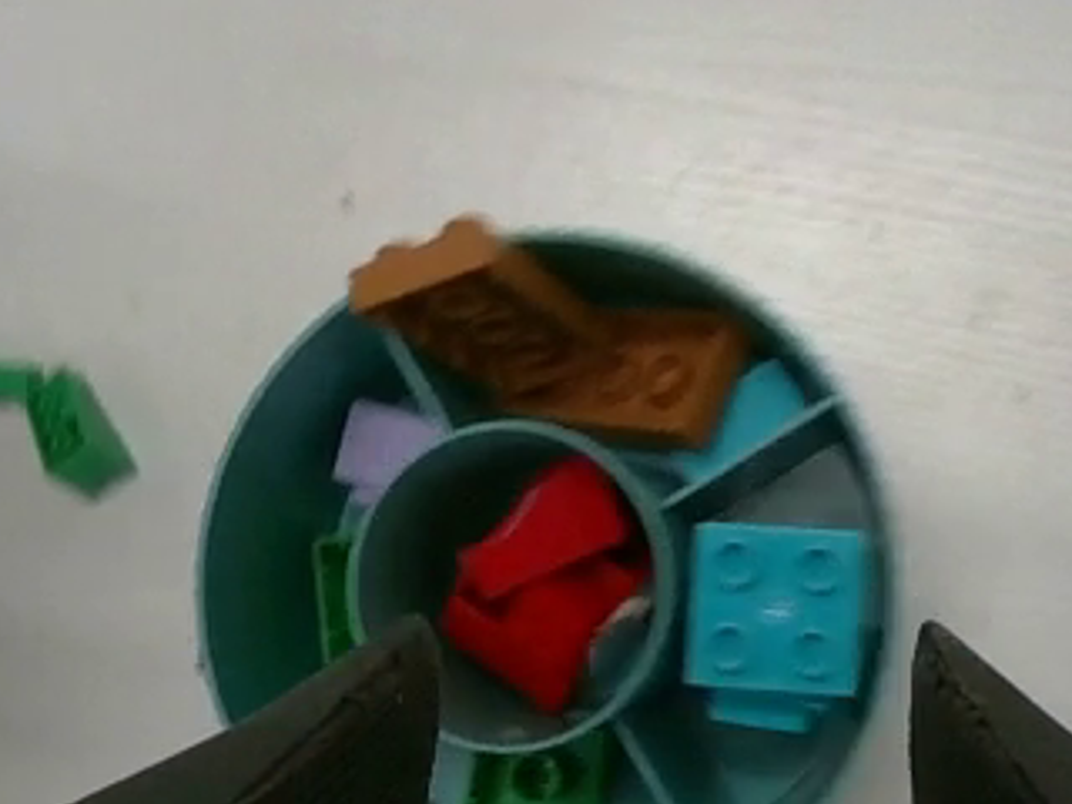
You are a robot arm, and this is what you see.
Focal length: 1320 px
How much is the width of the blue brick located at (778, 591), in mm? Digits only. 33
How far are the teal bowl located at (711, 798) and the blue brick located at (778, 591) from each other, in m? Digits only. 0.061
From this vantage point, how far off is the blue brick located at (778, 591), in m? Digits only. 0.252
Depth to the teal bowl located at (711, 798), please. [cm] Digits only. 28.7
